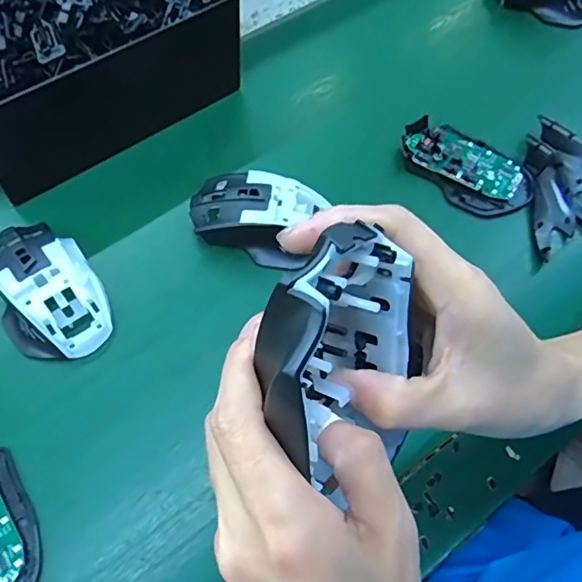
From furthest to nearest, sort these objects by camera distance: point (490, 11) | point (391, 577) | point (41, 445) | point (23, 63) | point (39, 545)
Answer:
point (490, 11) → point (23, 63) → point (41, 445) → point (39, 545) → point (391, 577)

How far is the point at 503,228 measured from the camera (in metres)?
0.45

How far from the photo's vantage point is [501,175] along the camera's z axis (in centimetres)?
46.0

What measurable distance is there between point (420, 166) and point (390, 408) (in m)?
0.32

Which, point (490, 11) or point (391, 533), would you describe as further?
point (490, 11)

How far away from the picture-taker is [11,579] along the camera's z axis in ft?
0.92

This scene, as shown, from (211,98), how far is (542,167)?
293 mm

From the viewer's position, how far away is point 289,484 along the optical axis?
0.15 m

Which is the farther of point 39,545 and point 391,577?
point 39,545

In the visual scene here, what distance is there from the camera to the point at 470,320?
0.635 feet

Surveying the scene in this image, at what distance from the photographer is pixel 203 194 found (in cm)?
41.8

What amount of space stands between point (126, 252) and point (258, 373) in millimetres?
265

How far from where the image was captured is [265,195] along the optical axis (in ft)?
1.30

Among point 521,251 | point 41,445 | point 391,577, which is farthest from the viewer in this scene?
point 521,251

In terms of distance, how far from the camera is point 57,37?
0.38 m

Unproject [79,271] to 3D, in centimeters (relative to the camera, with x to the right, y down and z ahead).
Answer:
(-15.0, -1.3, 36.6)

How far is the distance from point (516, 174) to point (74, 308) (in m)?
0.37

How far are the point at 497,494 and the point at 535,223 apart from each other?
226mm

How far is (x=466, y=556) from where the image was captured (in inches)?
16.65

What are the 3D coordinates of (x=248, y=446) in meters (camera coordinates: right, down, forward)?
(-0.013, 0.048, 0.155)

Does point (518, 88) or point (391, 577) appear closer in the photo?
point (391, 577)

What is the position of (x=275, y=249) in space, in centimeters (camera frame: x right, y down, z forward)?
(-1.3, -3.0, 40.8)
